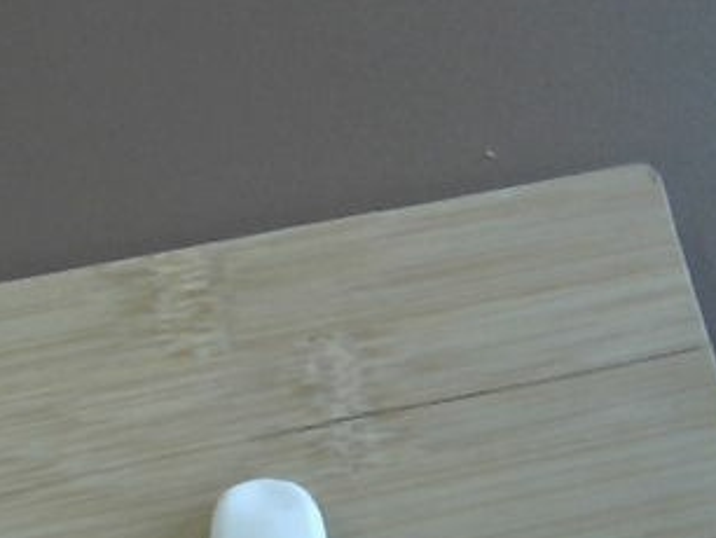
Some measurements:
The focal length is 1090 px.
### What distance separates pixel (8,286) from the camera?
1) 8.8 cm
2) 4.5 cm
3) 17.2 cm
4) 33.8 cm
3)

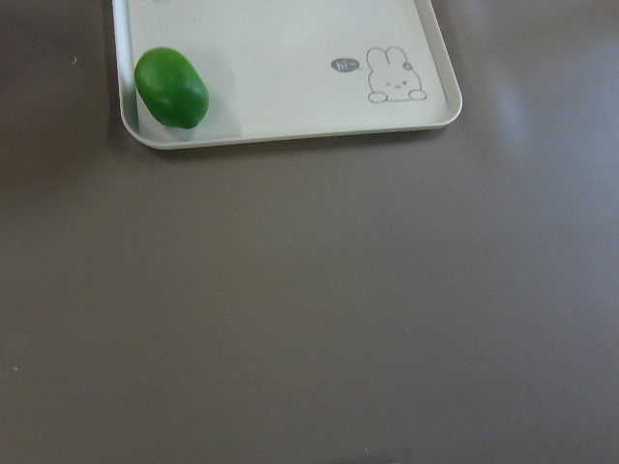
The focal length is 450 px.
### What distance separates pixel (587,227) from the camera?
1) 29.4 cm
2) 55.7 cm
1)

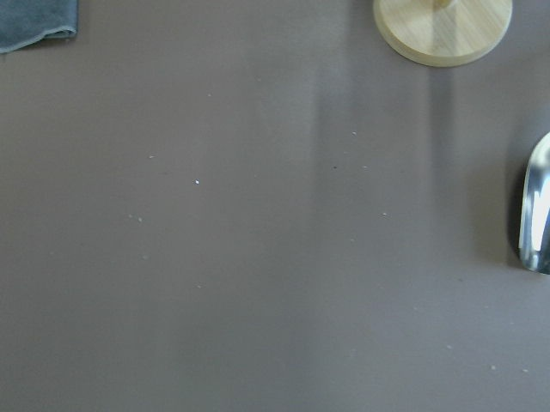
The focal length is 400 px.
### What distance separates pixel (84,270) from the camera?
1) 42.1 cm
2) 22.0 cm
3) 80.2 cm
1)

